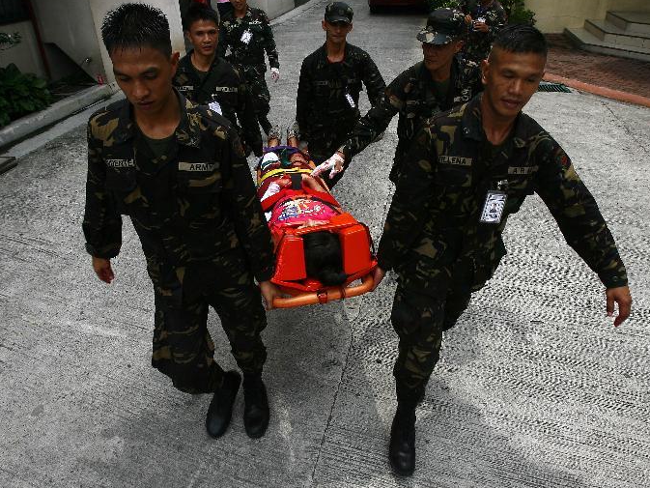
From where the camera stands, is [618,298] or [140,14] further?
[618,298]

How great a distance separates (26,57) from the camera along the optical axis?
7670 mm

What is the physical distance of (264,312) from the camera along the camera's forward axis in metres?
2.53

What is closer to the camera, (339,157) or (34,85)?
(339,157)

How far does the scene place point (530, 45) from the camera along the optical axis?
5.76 feet

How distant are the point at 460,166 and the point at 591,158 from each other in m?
4.49

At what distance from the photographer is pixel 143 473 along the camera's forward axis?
2.44m

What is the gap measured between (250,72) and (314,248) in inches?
145

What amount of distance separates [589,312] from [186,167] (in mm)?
2978

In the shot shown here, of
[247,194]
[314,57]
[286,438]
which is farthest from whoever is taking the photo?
[314,57]

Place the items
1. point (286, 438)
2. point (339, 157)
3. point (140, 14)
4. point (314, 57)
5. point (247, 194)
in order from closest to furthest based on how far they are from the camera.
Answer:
point (140, 14)
point (247, 194)
point (286, 438)
point (339, 157)
point (314, 57)

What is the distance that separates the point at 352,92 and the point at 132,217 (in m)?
2.68

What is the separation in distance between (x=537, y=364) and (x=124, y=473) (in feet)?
8.01

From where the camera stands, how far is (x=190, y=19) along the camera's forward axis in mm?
3643

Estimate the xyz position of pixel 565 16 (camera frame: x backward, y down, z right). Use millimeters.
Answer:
(-11630, -5411, 5715)

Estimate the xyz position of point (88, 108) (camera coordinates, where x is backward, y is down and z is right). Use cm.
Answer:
(-750, -213, -374)

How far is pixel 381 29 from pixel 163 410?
12.1 meters

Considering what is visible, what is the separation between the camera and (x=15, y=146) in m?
6.14

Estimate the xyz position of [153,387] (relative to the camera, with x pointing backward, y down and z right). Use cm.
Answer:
(-291, 86, -103)

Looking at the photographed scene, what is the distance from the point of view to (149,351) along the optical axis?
3149 mm

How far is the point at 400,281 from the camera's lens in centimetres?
236

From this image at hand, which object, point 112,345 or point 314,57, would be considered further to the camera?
point 314,57

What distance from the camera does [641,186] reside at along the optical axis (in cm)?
504
